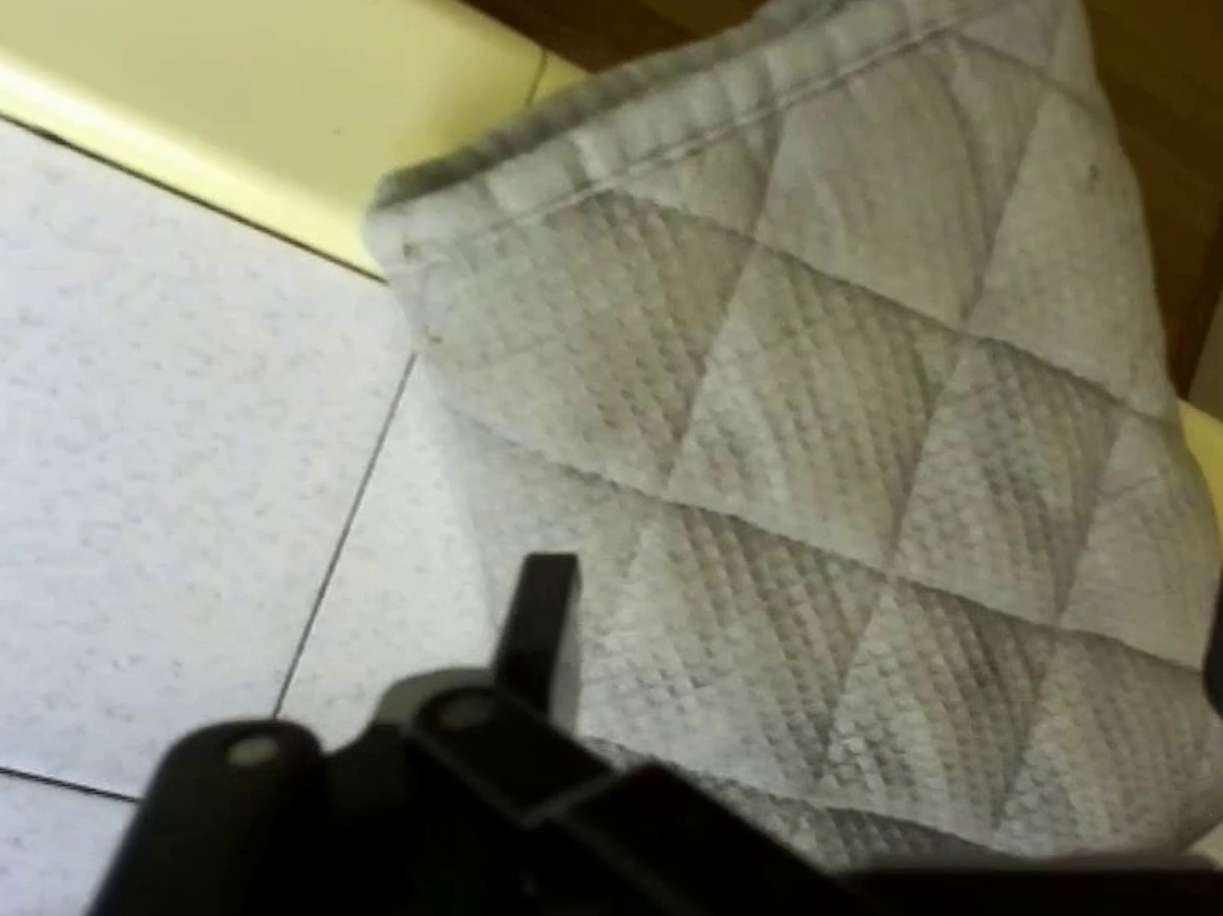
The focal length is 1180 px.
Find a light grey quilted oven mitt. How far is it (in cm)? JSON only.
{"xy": [822, 376], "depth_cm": 21.1}
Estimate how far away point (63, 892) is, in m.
0.215
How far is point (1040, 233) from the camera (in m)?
0.224
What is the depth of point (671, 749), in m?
0.220
